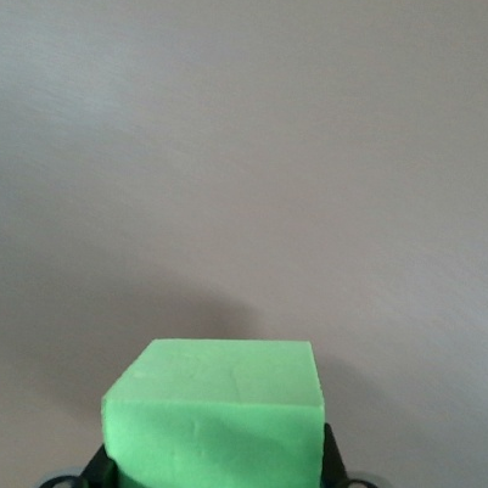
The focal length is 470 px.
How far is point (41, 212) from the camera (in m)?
0.211
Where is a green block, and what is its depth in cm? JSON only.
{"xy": [213, 422], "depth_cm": 12.1}
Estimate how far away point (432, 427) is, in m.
0.218
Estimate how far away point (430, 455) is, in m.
0.220
